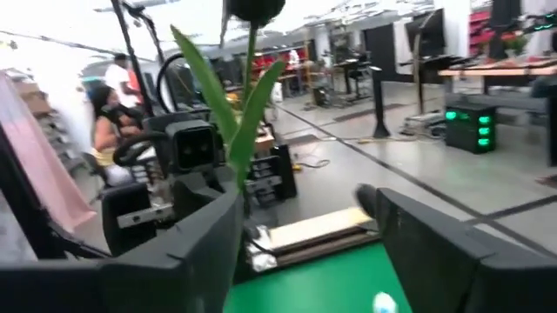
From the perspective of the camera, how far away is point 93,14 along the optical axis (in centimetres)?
435.5

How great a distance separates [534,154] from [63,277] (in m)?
3.602

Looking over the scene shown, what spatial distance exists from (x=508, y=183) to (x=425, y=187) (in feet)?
2.051

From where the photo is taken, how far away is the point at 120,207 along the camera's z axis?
25.3 centimetres

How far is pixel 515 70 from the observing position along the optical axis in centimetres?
252.2

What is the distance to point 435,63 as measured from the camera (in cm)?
342.7

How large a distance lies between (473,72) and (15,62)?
18.764 ft

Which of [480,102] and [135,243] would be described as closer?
[135,243]

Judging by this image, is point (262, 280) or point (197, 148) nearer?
point (197, 148)

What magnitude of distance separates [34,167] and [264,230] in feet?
9.904

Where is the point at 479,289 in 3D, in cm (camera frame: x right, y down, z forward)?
(4.2, 2.8, 5.7)

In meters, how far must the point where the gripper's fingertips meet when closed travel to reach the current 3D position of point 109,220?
0.213

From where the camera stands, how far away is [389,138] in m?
3.866

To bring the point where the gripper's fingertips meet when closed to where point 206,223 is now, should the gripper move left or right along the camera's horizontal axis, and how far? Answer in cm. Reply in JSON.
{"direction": "left", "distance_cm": 2.9}

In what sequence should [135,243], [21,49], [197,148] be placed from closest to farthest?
[135,243]
[197,148]
[21,49]

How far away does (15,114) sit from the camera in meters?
2.768

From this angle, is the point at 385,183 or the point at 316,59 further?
the point at 316,59

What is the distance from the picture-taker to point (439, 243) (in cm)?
6.8

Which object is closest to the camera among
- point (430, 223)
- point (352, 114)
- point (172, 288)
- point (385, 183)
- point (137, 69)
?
point (172, 288)

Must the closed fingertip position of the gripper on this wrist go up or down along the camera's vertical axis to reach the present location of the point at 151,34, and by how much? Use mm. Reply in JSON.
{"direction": "up", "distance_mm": 1086}

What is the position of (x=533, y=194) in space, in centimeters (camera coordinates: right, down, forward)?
(193.0, 30.5, 210.1)

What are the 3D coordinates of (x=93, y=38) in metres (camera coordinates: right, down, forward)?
(-2.915, -1.830, 4.410)

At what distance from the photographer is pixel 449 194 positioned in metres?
2.331

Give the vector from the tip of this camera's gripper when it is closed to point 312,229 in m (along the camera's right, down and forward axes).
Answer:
(0.087, 0.194, 0.688)

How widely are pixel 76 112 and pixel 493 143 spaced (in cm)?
578.6

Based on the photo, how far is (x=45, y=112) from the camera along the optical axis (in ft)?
13.689

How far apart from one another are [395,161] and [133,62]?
8.913 ft
